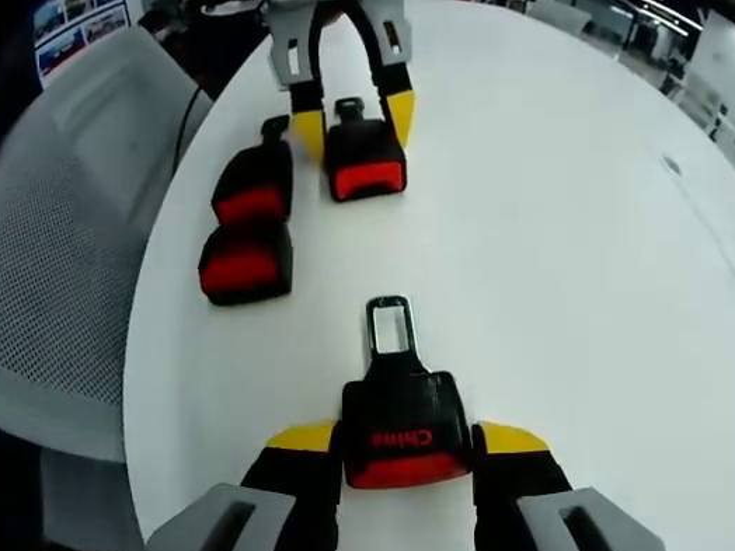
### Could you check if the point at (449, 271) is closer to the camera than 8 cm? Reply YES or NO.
NO

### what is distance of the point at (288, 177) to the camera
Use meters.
0.194 m

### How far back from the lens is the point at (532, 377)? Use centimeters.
13.8 cm

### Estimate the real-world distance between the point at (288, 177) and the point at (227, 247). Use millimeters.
71 mm

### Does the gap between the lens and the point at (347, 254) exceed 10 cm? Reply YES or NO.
YES

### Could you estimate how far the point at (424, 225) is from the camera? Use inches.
7.7 in

